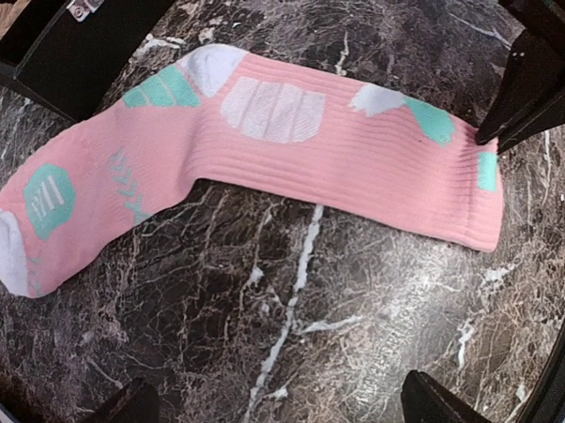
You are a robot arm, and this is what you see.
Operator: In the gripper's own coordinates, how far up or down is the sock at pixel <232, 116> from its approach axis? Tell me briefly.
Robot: Approximately 0.072 m up.
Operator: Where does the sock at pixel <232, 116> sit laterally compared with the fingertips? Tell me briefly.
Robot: 0.027 m left to line up with the sock at pixel <232, 116>.
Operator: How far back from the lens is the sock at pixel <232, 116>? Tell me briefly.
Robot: Close to 0.180 m.
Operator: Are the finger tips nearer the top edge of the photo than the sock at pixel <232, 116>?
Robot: No.
